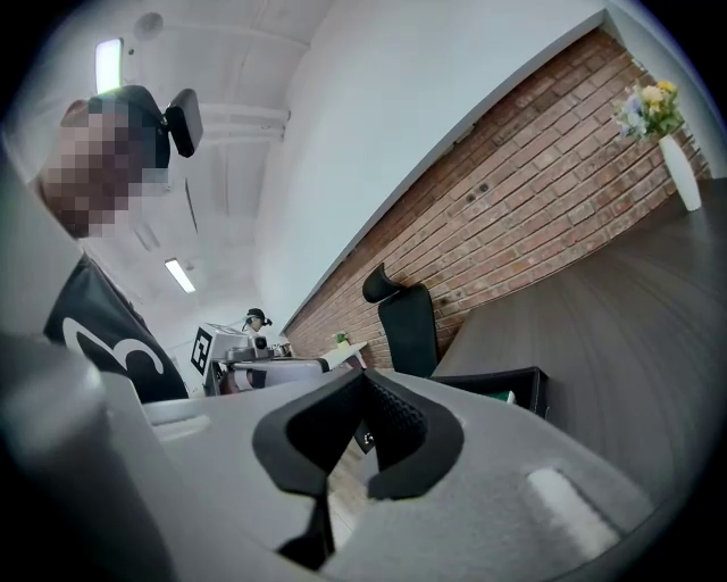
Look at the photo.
[request] Estimate the camera's range to point (507, 234). Round it.
[reply] 0.6m
[request] Say the depth of point (361, 285). Round it.
[reply] 1.3m
[request] What distance separates point (339, 335) from point (226, 299)? Round it.
[reply] 3.4m
[request] please estimate depth for point (206, 292)
Round it.
[reply] 3.1m
[request] Which one is less deep in the scene, point (504, 205) or point (226, 299)?
[reply] Point (504, 205)
